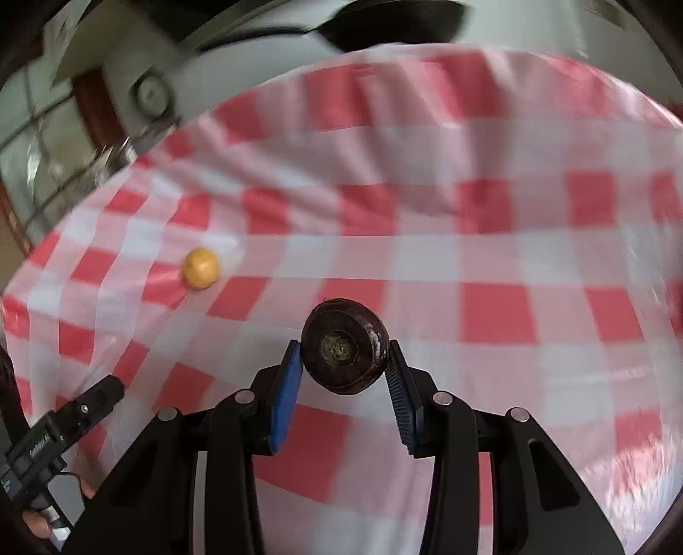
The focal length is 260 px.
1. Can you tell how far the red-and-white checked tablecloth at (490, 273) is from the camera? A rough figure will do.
186 millimeters
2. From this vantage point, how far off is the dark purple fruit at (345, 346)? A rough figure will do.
112 millimeters
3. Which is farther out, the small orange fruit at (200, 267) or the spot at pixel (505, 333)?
the small orange fruit at (200, 267)
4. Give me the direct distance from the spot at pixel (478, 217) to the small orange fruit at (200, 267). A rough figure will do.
274 millimeters
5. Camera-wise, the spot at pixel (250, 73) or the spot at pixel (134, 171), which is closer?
the spot at pixel (134, 171)
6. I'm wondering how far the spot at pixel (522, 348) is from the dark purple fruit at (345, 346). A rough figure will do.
118 millimeters
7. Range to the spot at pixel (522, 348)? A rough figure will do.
137 millimeters
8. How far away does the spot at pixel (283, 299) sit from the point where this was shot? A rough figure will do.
223 millimeters
